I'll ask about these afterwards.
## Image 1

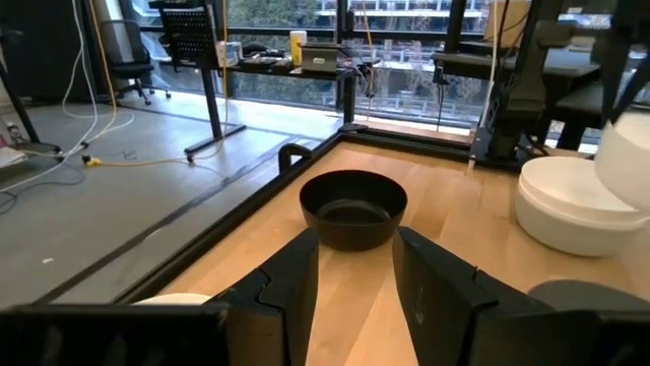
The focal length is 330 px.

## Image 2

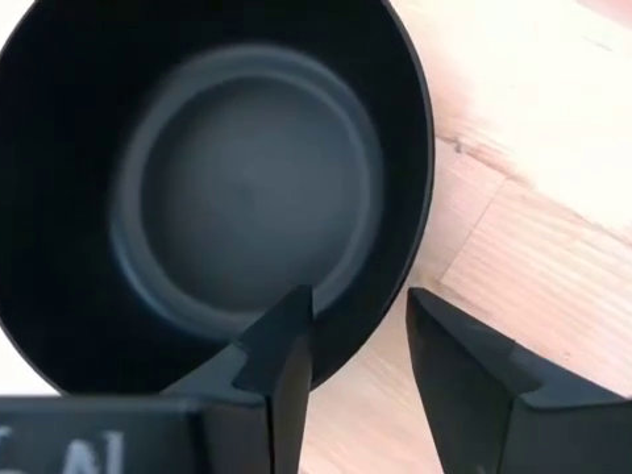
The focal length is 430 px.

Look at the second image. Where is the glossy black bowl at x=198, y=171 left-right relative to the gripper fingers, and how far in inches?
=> I'd say 2.7 inches to the left.
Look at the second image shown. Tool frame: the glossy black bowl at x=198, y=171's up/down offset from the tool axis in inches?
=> Roughly 0.6 inches up.
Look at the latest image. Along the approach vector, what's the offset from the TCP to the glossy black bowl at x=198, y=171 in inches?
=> The glossy black bowl at x=198, y=171 is 3.7 inches ahead.
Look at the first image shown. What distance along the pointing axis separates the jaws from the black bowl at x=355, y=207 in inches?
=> 16.1 inches in the pointing direction.
